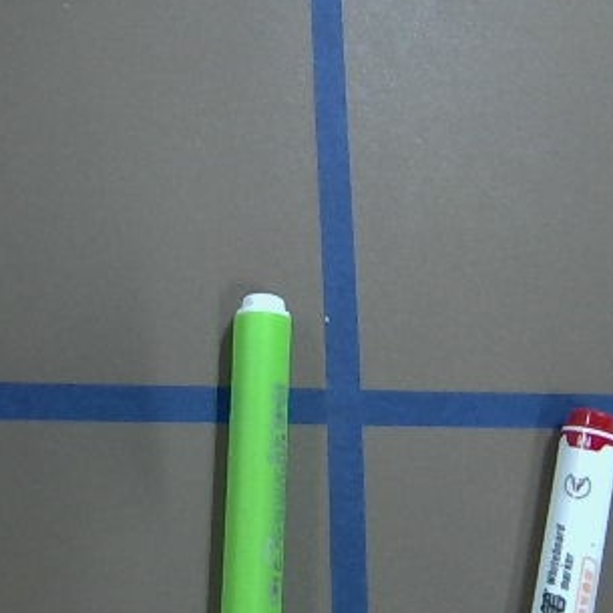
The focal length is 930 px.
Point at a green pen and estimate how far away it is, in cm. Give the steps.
Location: (262, 326)
Edges: (226, 502), (284, 504)
Apparent span = sqrt((284 - 226)^2 + (504 - 502)^2) = 58 px
Actual span ≈ 1.5 cm
Distance = focal length * actual span / apparent span = 930 * 1.5 / 58 = 24.1 cm
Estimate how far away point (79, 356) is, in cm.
25.7
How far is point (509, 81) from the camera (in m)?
0.299
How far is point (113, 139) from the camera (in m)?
0.276
